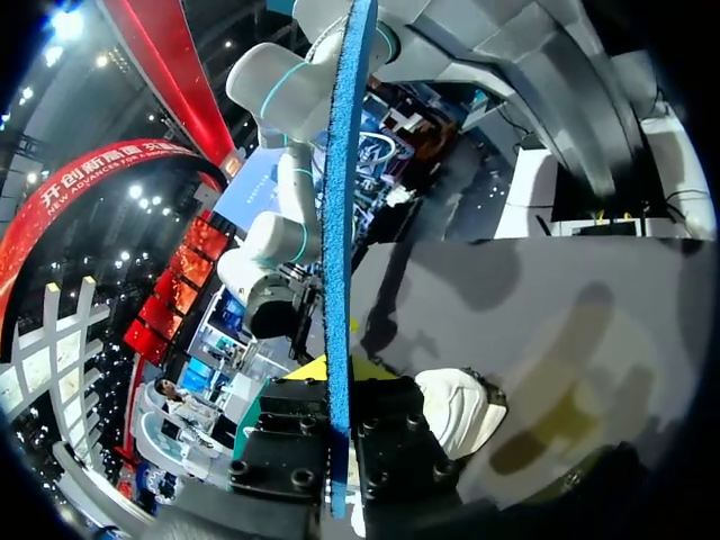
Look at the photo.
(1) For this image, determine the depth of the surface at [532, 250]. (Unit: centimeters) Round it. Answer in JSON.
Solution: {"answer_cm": 30}
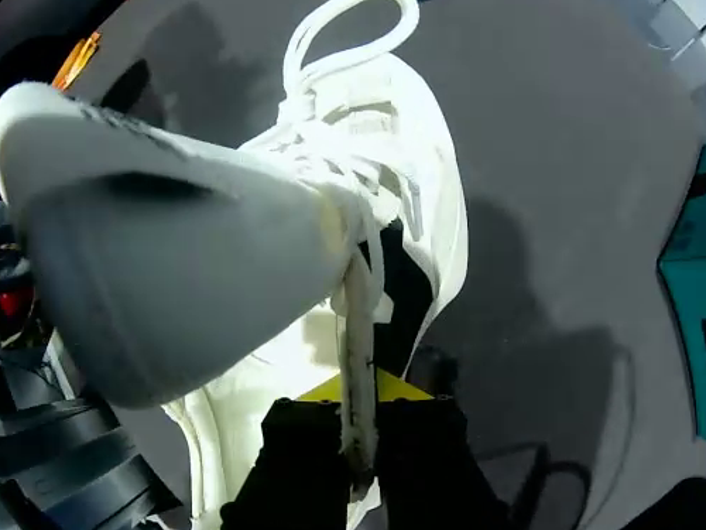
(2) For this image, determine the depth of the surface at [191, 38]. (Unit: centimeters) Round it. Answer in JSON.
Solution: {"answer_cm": 27}
